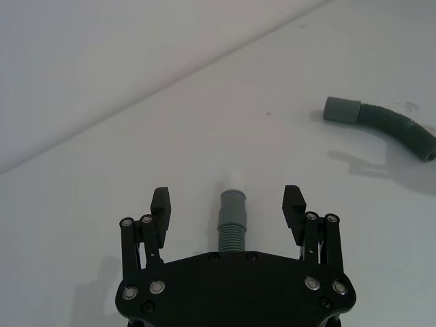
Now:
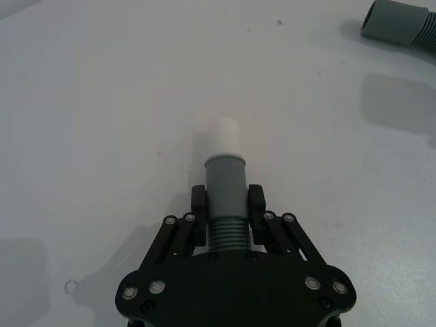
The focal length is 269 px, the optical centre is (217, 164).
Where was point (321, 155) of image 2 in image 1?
hidden
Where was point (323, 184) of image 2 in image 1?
hidden
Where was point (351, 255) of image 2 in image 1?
hidden
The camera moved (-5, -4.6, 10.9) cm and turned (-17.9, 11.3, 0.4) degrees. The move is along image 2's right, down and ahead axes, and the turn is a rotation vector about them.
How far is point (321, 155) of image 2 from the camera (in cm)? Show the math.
Match in image 1: hidden, so can't triangulate
Estimated depth ≈ 18.5 cm
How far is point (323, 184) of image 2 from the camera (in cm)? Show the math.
Match in image 1: hidden, so can't triangulate
Estimated depth ≈ 17.4 cm
